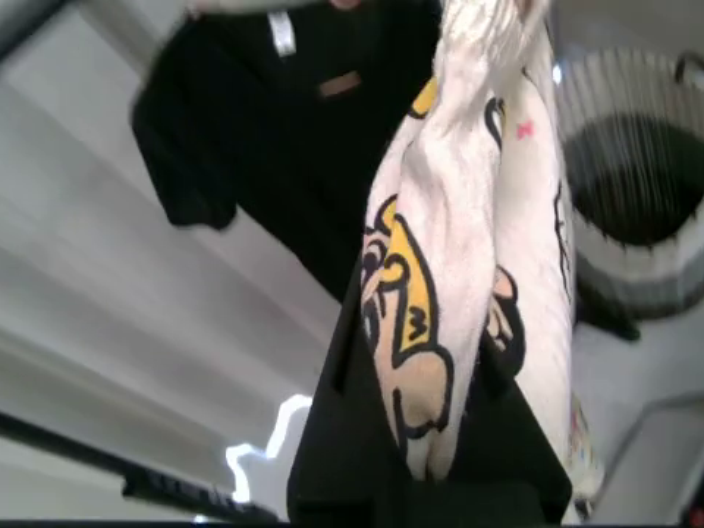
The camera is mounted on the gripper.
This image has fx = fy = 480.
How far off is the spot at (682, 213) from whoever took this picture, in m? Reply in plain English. Along the camera's viewing axis, the spot at (682, 213) is 1.047 m out.
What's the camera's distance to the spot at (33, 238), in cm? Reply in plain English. The distance from the camera to the spot at (33, 238) is 70.4 cm.
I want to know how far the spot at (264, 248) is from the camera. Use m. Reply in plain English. The estimated depth of the spot at (264, 248) from the camera is 0.945 m.
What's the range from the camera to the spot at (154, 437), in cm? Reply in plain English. Measured from the camera, the spot at (154, 437) is 99.3 cm away.
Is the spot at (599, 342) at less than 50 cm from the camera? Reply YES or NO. NO
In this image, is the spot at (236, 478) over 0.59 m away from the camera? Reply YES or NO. YES
